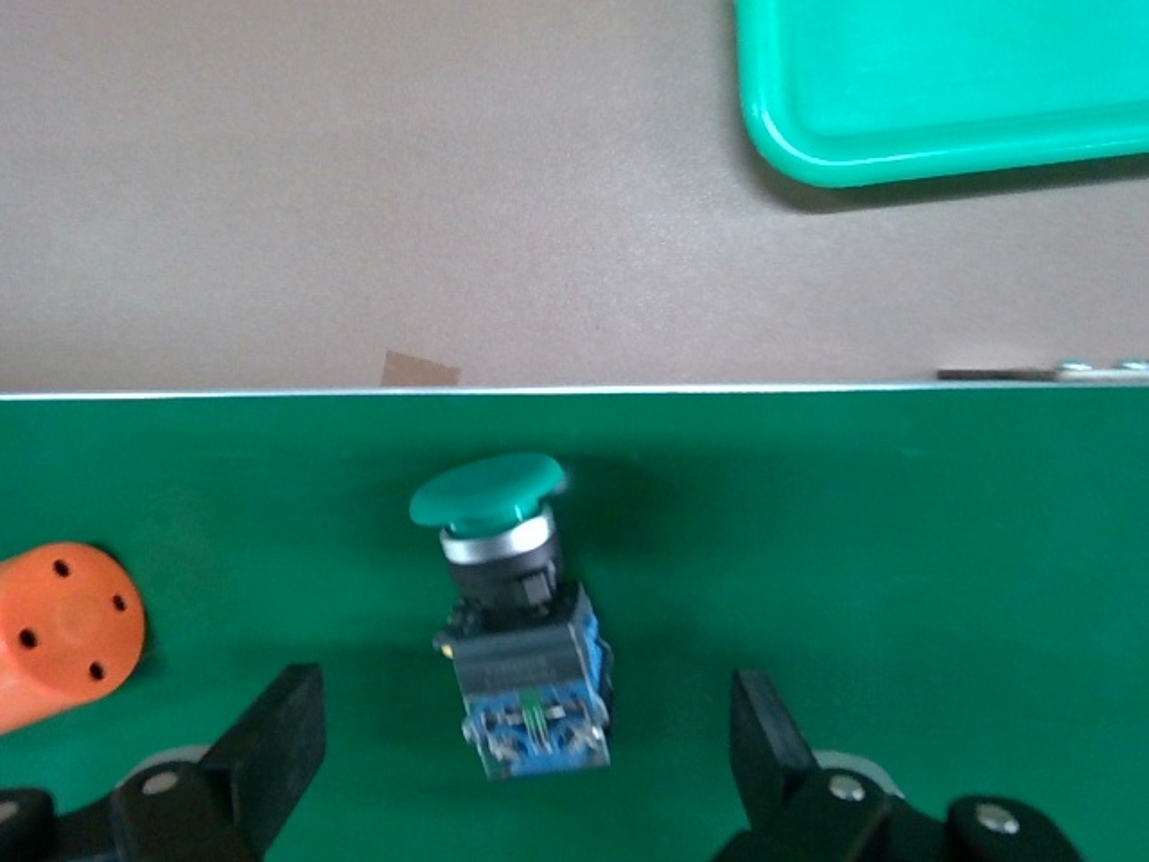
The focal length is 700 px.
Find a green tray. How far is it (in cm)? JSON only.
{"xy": [864, 90], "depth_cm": 23.4}
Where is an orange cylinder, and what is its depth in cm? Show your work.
Position in the image: (69, 600)
Edges: (72, 543), (72, 706)
Span in the image = 706 - 543 = 163 px
Real span ≈ 4.6 cm
Distance from the camera = focal length × real span / span in the image = 700 × 4.6 / 163 = 19.8 cm
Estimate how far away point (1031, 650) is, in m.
0.181
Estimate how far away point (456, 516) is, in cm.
17.0
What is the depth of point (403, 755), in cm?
20.3
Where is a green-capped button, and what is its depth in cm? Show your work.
Position in the image: (480, 498)
Edges: (410, 515), (562, 480)
Span in the image = √((562 - 410)² + (515 - 480)²) = 156 px
Real span ≈ 4.0 cm
Distance from the camera = focal length × real span / span in the image = 700 × 4.0 / 156 = 17.9 cm
